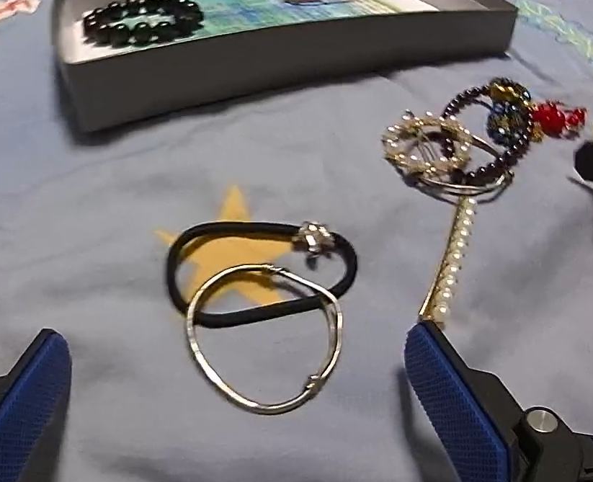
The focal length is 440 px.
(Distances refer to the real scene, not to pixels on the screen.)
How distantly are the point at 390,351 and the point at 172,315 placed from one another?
67 millimetres

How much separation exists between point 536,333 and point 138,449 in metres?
0.132

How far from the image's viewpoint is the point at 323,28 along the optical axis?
0.660 ft

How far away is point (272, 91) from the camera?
0.214 metres

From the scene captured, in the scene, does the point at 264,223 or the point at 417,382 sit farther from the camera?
the point at 264,223

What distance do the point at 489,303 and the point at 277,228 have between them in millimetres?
80

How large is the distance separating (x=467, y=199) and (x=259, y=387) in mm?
111

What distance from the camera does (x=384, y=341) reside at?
0.440 ft

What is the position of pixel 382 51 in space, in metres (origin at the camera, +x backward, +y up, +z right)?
(-0.228, 0.104, 0.050)

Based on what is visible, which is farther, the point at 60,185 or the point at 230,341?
the point at 60,185

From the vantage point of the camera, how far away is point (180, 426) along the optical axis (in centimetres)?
10.9

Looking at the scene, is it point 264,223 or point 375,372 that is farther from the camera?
point 264,223

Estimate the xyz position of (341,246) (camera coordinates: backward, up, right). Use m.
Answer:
(-0.155, -0.002, 0.016)

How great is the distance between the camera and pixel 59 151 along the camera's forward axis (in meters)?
0.180

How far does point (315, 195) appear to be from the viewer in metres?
0.167

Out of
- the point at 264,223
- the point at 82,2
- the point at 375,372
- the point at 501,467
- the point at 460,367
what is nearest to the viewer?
the point at 501,467

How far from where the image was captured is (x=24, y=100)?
20.7 centimetres

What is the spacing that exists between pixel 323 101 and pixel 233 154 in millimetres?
62

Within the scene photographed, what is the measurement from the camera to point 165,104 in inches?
7.59

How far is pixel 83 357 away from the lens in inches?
4.48

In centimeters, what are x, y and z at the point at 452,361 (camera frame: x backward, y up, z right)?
(-9.6, -2.8, 3.7)

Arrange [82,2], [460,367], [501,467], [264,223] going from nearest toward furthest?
[501,467] → [460,367] → [264,223] → [82,2]

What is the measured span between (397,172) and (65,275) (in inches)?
5.21
